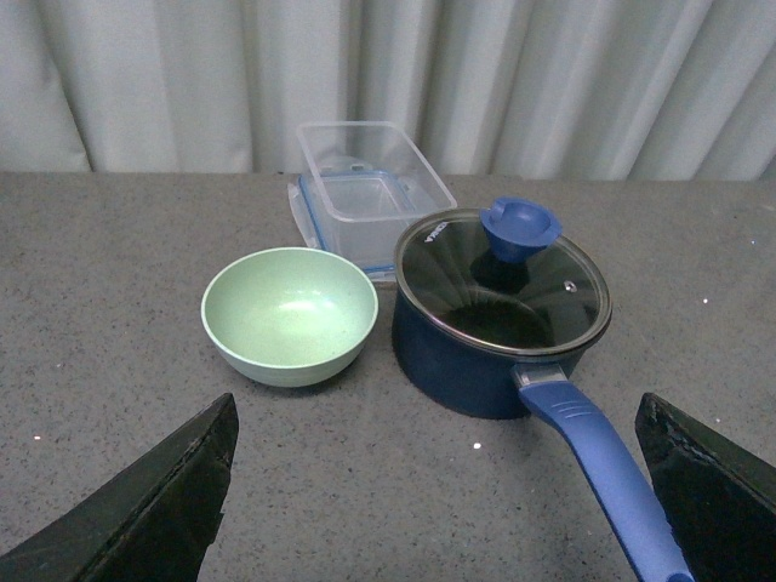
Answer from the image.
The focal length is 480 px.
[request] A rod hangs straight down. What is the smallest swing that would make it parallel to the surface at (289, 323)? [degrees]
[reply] 74
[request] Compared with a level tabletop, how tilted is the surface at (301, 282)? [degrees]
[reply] 66
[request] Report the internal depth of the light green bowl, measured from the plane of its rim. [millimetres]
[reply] 52
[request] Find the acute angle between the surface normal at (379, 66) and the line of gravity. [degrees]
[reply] 88
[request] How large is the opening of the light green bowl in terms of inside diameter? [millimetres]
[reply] 125
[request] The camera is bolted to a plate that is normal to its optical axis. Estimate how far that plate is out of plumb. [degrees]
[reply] 40
